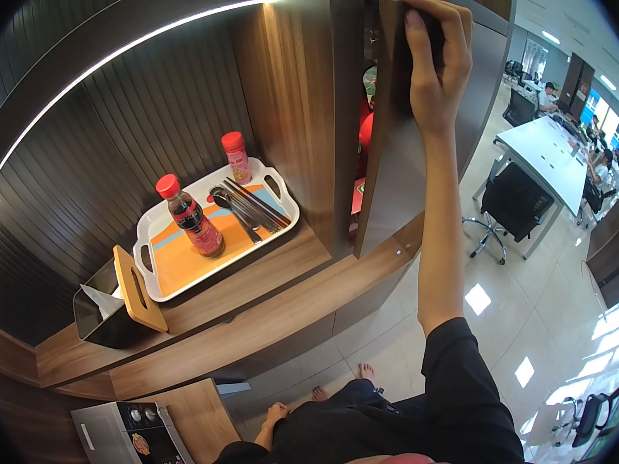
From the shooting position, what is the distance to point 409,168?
0.294 m

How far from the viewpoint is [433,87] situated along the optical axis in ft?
0.459

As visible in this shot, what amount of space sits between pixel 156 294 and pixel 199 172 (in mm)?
329

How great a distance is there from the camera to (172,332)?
37.4cm

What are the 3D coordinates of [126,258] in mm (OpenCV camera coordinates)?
(-380, 56, 384)

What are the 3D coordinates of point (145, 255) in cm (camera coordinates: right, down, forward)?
(-37.4, 5.3, 44.7)

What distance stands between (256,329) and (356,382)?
55.7cm

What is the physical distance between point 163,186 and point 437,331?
42.9cm

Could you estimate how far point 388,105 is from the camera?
0.610 feet

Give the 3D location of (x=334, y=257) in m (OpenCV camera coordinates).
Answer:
(0.047, 0.047, 0.440)

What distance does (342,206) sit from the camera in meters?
0.338

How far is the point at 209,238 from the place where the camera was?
1.330ft

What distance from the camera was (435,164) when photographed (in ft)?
0.690

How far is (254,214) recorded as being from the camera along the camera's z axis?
19.99 inches

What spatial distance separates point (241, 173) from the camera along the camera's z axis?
0.533 m
